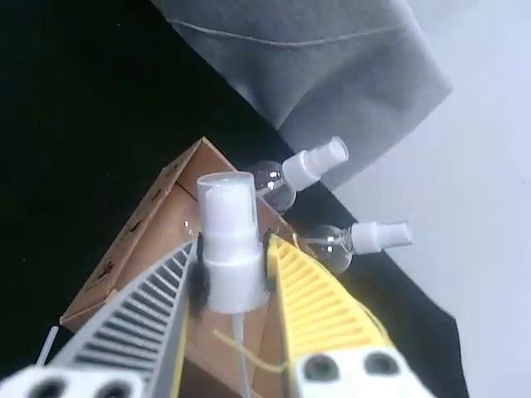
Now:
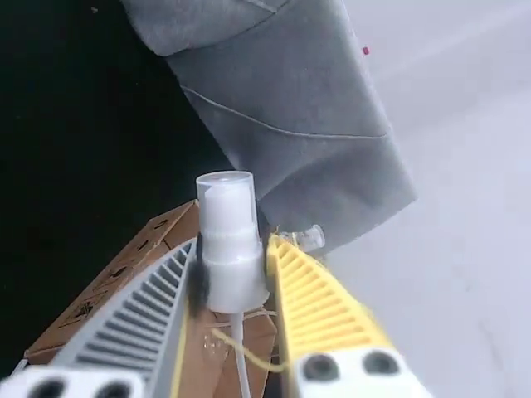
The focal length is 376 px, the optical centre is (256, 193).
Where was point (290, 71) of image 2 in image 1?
out of view
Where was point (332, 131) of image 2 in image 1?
[342, 31]
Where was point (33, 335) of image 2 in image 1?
[64, 302]
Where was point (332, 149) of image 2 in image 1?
[346, 53]
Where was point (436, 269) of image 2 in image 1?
[481, 165]
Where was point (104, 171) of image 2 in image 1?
[102, 126]
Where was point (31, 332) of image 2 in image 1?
[60, 299]
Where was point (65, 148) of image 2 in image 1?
[53, 110]
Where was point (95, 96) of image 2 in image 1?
[74, 47]
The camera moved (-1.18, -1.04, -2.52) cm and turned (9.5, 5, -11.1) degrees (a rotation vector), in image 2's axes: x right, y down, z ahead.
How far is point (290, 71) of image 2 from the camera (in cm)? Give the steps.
Match in image 1: out of view, so can't triangulate
Estimated depth ≈ 39.3 cm
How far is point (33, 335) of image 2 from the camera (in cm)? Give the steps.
Match in image 1: (64, 302)
Lens distortion: small
With the camera's turn undone = (64, 302) rotated by (-9.5, -5, 11.1) degrees = (-19, 333)
Parallax in x = -19 − 33 = -52 px
Pixels from centre = -19 − 256 = -275 px
Depth = (focal length × move right − pixels from centre × move ahead) / parallax = (376 × (-1.18) − (-275) × (-2.52)) / (-52) = (-443.68 − 693) / (-52) = -1136.68 / (-52) = 21.9 cm
